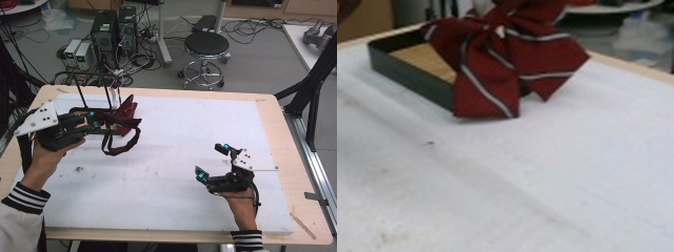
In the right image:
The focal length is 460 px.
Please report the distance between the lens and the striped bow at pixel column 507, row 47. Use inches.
16.2in
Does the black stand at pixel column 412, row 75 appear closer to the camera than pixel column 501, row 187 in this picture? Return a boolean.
false
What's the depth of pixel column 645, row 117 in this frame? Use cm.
41.1cm
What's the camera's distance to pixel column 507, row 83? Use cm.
41.5cm
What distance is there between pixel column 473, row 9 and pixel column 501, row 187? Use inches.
6.8in
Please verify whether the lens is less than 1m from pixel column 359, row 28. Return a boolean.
false
